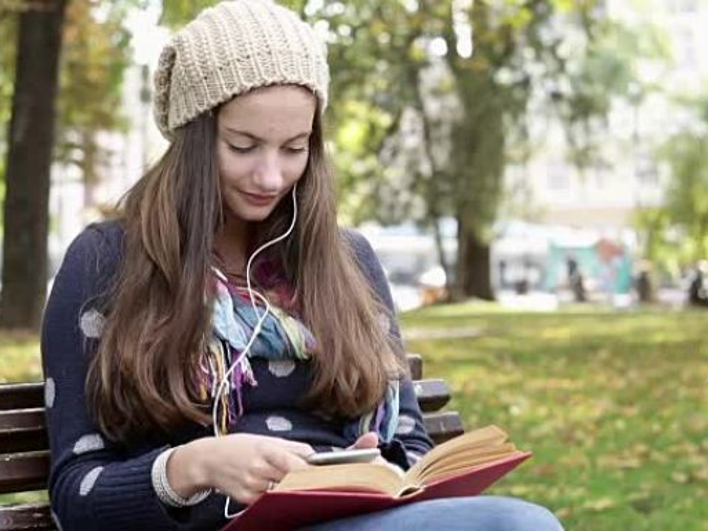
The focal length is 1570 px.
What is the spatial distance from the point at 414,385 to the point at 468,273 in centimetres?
3143

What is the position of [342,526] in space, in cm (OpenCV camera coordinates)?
(-2, 38, 230)

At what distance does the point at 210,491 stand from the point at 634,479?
15.2 ft

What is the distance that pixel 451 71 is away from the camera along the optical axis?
25.6 m

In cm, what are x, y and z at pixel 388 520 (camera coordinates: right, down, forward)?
(5, 37, 227)

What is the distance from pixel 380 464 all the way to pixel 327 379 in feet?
1.57

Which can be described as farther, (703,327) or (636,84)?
(636,84)

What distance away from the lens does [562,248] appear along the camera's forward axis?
4737 centimetres

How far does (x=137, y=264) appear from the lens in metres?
2.70

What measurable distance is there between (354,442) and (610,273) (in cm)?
3773

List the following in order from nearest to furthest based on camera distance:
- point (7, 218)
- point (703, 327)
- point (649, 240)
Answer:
point (7, 218), point (703, 327), point (649, 240)

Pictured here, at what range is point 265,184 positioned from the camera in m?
2.72

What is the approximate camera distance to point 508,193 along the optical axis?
1187 inches

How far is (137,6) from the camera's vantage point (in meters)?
8.53

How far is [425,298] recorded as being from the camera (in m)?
36.9

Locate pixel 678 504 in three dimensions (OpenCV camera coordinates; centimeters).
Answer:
(127, 93, 615)

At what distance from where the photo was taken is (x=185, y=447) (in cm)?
243

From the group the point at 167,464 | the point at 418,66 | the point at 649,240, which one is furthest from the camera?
the point at 649,240

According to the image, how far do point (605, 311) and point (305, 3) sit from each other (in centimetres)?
2464

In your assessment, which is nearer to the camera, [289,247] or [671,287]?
[289,247]

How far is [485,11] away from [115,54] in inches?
191

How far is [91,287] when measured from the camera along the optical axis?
8.88 ft
